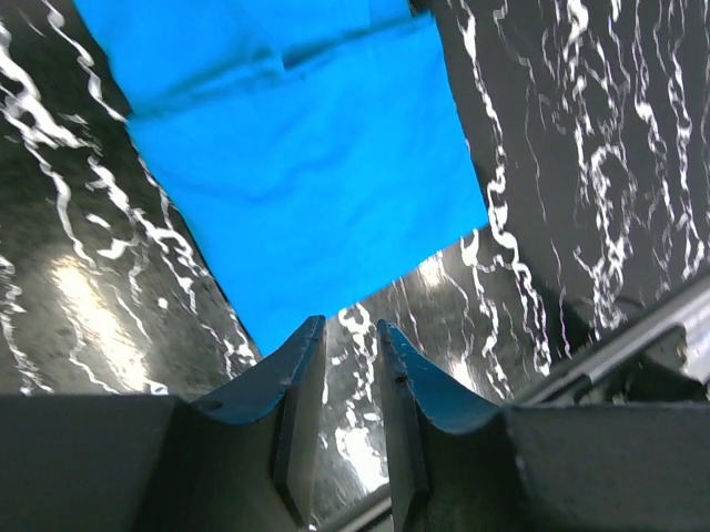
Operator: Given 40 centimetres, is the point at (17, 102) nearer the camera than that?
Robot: yes
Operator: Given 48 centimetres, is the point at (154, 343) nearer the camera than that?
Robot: yes
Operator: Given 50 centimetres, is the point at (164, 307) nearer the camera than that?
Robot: yes
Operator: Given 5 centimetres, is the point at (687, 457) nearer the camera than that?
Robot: yes
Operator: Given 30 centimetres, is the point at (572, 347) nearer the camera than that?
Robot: no
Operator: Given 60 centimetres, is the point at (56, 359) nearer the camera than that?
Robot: yes
